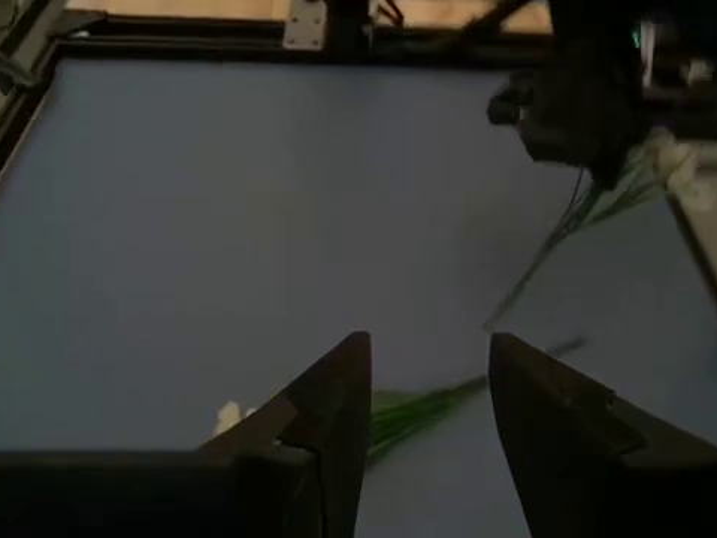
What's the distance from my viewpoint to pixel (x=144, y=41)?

It's 65.6 centimetres away.

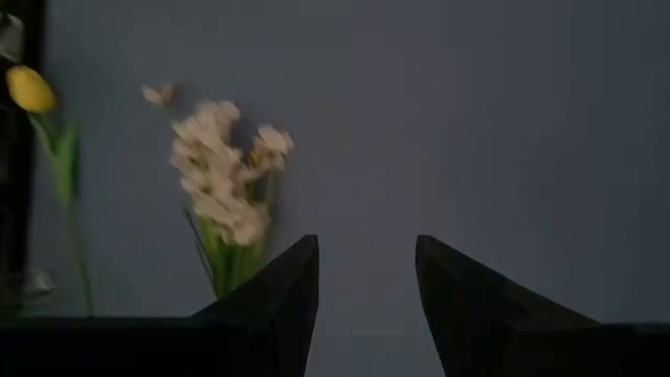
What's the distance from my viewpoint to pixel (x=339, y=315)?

It's 25.7 centimetres away.

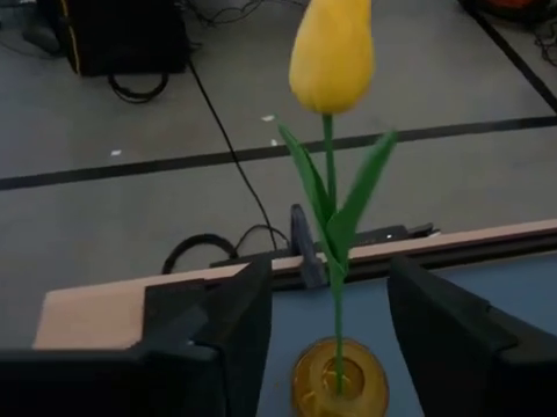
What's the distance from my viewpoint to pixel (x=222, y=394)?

It's 6.1 centimetres away.

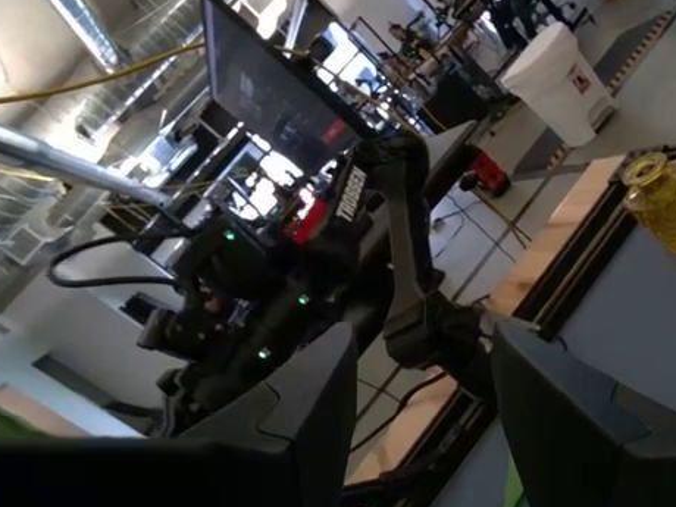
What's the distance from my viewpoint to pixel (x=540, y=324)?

It's 55.1 centimetres away.

